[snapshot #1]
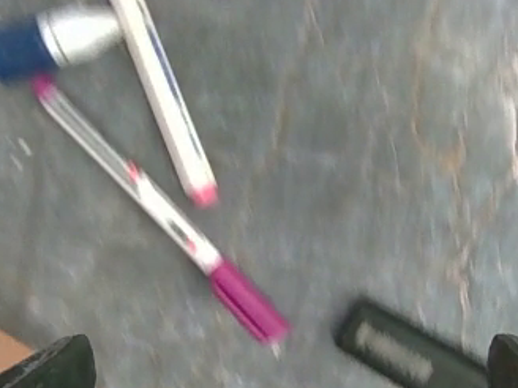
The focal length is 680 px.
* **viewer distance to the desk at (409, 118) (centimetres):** 27.7
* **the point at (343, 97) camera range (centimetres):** 27.9
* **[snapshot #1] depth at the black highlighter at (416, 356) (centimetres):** 26.7
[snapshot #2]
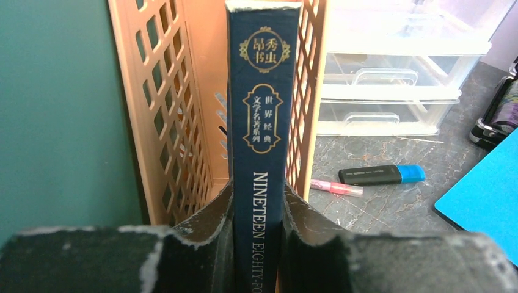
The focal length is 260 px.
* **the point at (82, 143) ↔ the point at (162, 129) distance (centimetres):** 6.2
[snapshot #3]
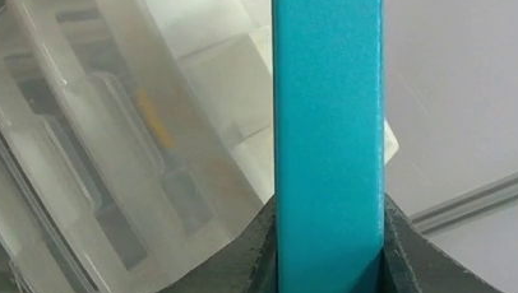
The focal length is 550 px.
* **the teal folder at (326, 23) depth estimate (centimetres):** 9.9
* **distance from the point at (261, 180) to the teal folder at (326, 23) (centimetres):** 26.1
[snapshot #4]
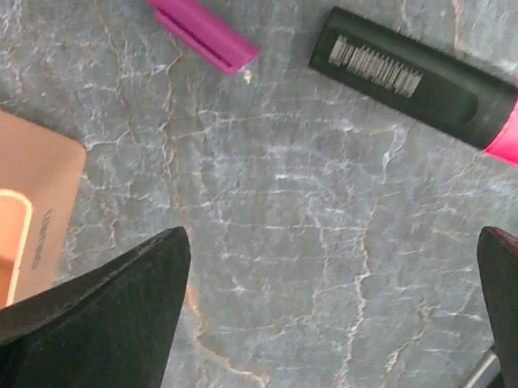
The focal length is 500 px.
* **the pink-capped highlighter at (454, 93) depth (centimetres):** 16.7
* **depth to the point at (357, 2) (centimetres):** 17.1
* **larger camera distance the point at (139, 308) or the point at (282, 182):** point at (282, 182)
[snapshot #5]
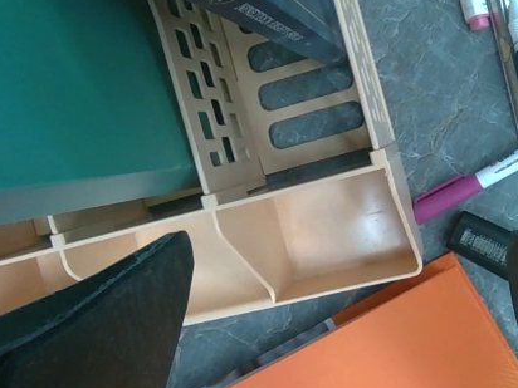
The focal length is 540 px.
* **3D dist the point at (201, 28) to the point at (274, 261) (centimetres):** 13.4
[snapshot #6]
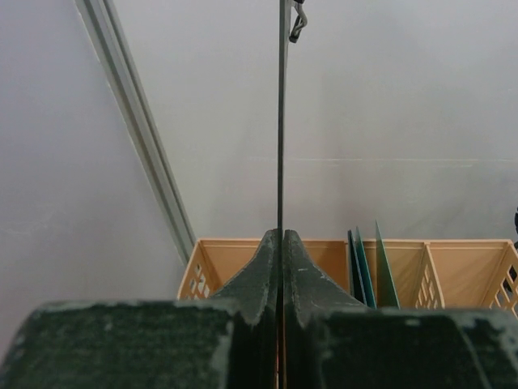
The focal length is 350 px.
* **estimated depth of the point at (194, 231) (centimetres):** 70.2
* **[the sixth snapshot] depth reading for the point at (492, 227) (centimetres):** 56.3
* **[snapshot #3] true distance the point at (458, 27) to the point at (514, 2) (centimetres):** 6.6
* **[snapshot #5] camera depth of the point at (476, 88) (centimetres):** 29.3
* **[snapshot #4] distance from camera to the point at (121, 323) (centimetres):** 10.8
